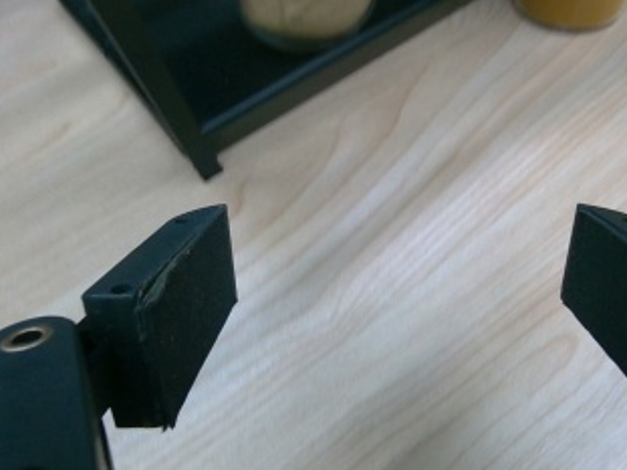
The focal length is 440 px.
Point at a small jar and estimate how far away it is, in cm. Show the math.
Location: (565, 7)
Edges: (517, 8), (619, 8)
Span in pixels = 619 - 517 = 102 px
Physical span ≈ 4.9 cm
Depth = focal length × physical span / span in pixels = 440 × 4.9 / 102 = 21.1 cm
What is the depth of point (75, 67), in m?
0.245
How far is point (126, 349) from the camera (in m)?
0.068
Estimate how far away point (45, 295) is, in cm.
16.4
